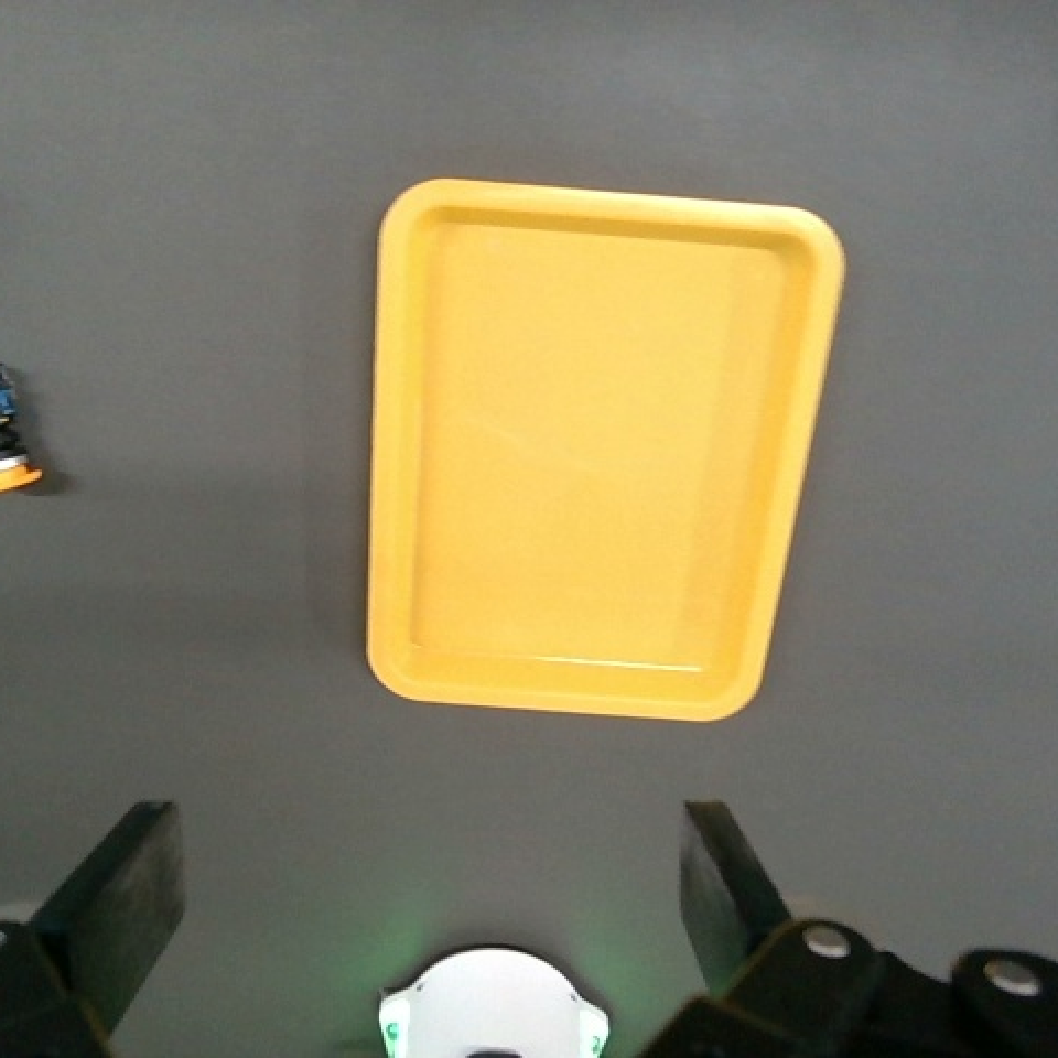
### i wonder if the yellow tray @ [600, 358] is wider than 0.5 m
no

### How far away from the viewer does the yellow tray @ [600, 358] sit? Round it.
0.53 m

